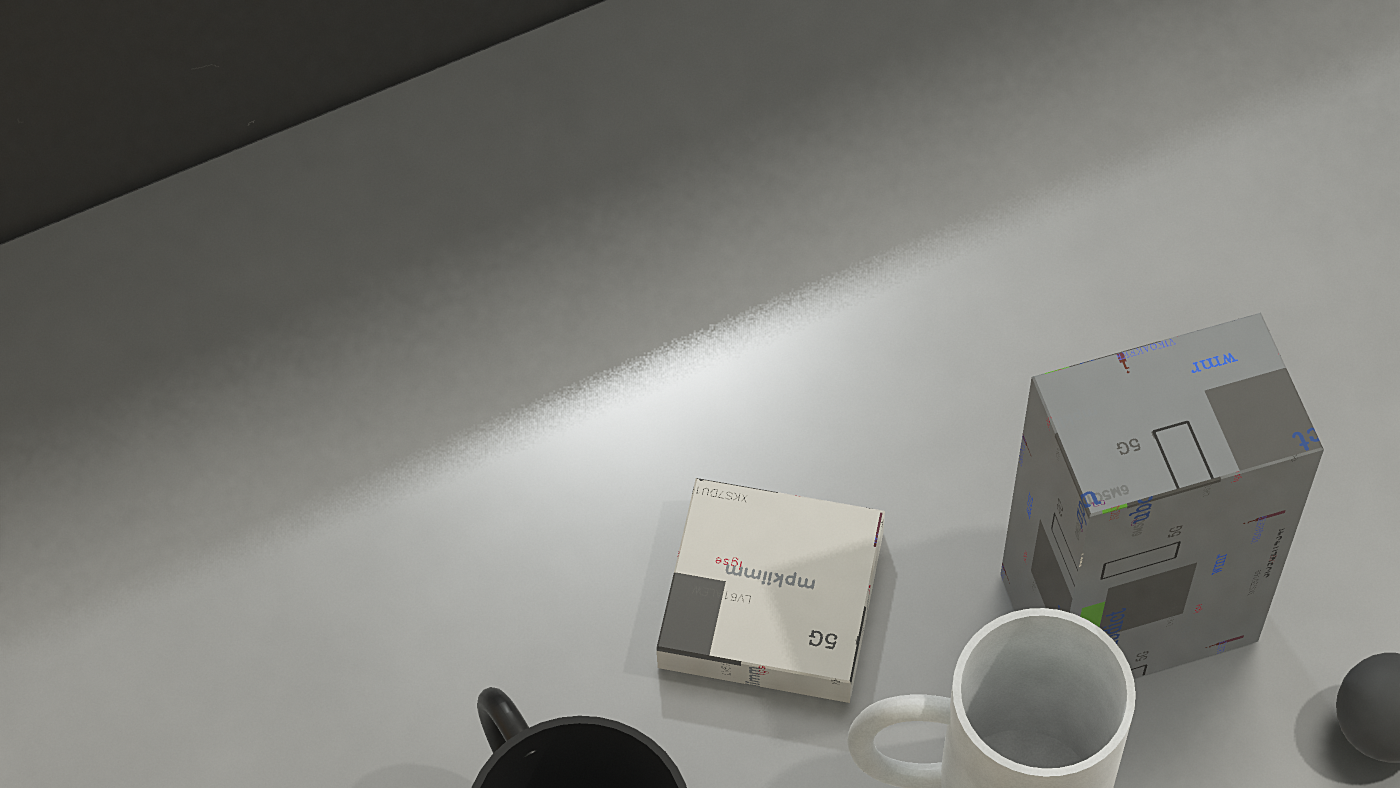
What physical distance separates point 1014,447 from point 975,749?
0.212m

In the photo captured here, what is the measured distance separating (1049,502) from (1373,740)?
0.555 feet

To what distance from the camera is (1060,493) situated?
3.677 ft

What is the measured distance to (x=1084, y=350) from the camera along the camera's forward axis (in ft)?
4.303

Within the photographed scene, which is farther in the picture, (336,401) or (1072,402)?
(336,401)

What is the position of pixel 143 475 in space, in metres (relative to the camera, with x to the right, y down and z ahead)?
(-0.233, 0.034, 1.290)

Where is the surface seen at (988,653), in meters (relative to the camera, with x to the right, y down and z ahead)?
(0.107, 0.096, 1.145)

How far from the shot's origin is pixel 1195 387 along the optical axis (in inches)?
43.75

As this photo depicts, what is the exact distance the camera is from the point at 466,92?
4.531ft

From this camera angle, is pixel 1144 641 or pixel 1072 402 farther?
pixel 1144 641

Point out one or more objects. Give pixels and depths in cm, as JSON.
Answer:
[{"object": "box", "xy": [1162, 492], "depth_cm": 109.1}]

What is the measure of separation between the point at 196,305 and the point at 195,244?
31 mm

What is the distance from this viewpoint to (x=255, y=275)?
4.386 feet

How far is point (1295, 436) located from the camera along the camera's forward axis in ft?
3.612

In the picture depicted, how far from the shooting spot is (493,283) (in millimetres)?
1333

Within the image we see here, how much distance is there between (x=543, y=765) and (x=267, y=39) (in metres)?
0.359

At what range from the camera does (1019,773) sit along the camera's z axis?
43.35 inches
